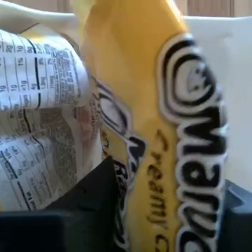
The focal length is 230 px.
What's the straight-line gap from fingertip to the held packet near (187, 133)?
Something like 2.2 in.
